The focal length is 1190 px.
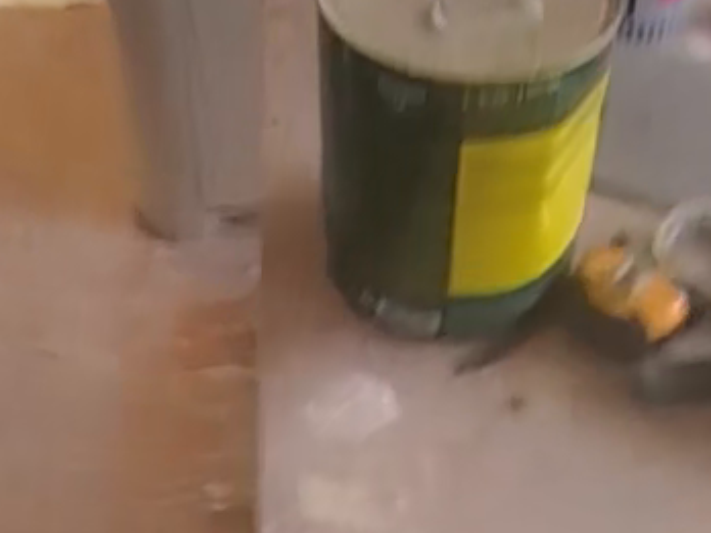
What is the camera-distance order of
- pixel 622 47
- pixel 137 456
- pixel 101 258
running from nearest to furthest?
pixel 622 47
pixel 137 456
pixel 101 258

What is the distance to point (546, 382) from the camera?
2.287 feet

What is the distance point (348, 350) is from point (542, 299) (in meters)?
0.12

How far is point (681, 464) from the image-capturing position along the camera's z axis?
2.177ft

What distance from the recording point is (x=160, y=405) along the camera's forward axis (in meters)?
1.65

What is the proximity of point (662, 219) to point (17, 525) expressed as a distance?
1006mm

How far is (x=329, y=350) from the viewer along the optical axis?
71.0cm

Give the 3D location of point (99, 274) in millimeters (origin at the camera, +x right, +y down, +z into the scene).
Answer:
(-395, 13, 1856)

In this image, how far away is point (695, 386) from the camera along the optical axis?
688 millimetres

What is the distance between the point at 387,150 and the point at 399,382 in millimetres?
137

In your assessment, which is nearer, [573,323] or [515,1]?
[515,1]

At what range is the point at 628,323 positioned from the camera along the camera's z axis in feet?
2.30

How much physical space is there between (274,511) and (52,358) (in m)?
1.12

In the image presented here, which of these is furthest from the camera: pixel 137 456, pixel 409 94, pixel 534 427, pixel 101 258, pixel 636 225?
pixel 101 258

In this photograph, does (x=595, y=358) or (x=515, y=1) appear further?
(x=595, y=358)

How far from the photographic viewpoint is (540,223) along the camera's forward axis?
670 millimetres

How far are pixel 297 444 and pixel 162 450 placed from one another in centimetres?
98.8

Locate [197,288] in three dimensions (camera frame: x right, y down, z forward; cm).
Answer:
(-24.2, 3.5, 183.7)

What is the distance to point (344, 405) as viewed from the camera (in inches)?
26.90

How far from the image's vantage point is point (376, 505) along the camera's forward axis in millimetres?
643

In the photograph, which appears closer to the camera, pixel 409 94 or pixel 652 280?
pixel 409 94

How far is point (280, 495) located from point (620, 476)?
190 millimetres

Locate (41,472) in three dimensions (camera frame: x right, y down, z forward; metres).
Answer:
(-0.402, 0.265, 1.543)
